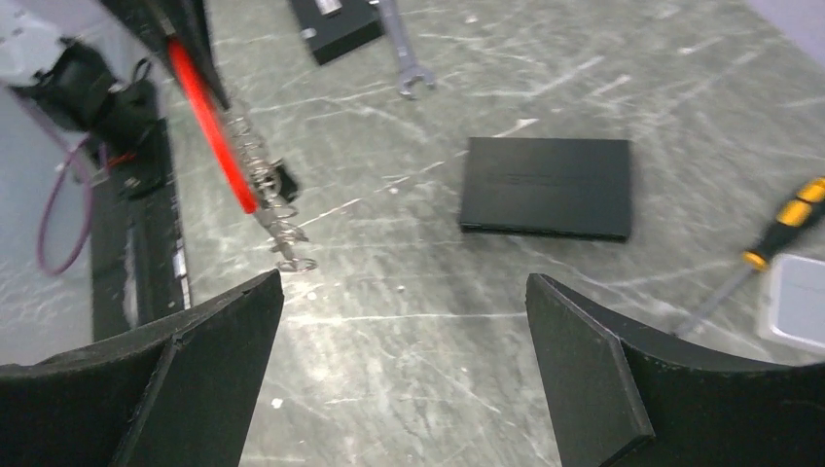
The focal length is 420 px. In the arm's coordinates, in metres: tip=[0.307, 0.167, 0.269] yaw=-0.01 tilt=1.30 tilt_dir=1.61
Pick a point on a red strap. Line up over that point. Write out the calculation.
Red strap: pixel (193, 87)
Spot straight below the gripper: (468, 368)
Offset right in the image ≈ -0.104 m
Offset up in the image ≈ 0.103 m
Image right, in the arm's axes = (cos(yaw), sin(yaw)) = (cos(-0.01), sin(-0.01)) = (1.000, -0.010)
Image up, in the arm's axes = (-sin(yaw), cos(yaw)) = (0.010, 1.000)
Move = offset right × image right + offset up × image up = -0.104 × (1.000, -0.010) + 0.103 × (0.010, 1.000) = (-0.103, 0.104) m
New position = tip + move = (0.307, 0.167) + (-0.103, 0.104) = (0.204, 0.271) m
Distance to move = √((-0.103)² + 0.104²) = 0.146 m
Lined up to begin with (within 0.02 m)? 0.146 ≥ 0.02, so no
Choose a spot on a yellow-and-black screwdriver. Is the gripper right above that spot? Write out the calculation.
Yellow-and-black screwdriver: pixel (803, 209)
Spot straight below the gripper: (468, 368)
Offset right in the image ≈ 0.290 m
Offset up in the image ≈ 0.118 m
Image right, in the arm's axes = (cos(yaw), sin(yaw)) = (cos(-0.01), sin(-0.01)) = (1.000, -0.010)
Image up, in the arm's axes = (-sin(yaw), cos(yaw)) = (0.010, 1.000)
Move = offset right × image right + offset up × image up = 0.290 × (1.000, -0.010) + 0.118 × (0.010, 1.000) = (0.291, 0.115) m
New position = tip + move = (0.307, 0.167) + (0.291, 0.115) = (0.598, 0.282) m
Distance to move = √(0.291² + 0.115²) = 0.313 m
Lined up (within 0.02 m)? 0.313 ≥ 0.02, so no
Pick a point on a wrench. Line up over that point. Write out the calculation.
Wrench: pixel (413, 73)
Spot straight below the gripper: (468, 368)
Offset right in the image ≈ -0.049 m
Offset up in the image ≈ 0.347 m
Image right, in the arm's axes = (cos(yaw), sin(yaw)) = (cos(-0.01), sin(-0.01)) = (1.000, -0.010)
Image up, in the arm's axes = (-sin(yaw), cos(yaw)) = (0.010, 1.000)
Move = offset right × image right + offset up × image up = -0.049 × (1.000, -0.010) + 0.347 × (0.010, 1.000) = (-0.046, 0.347) m
New position = tip + move = (0.307, 0.167) + (-0.046, 0.347) = (0.261, 0.514) m
Distance to move = √((-0.046)² + 0.347²) = 0.350 m
Lined up to begin with (within 0.02 m)? 0.350 ≥ 0.02, so no
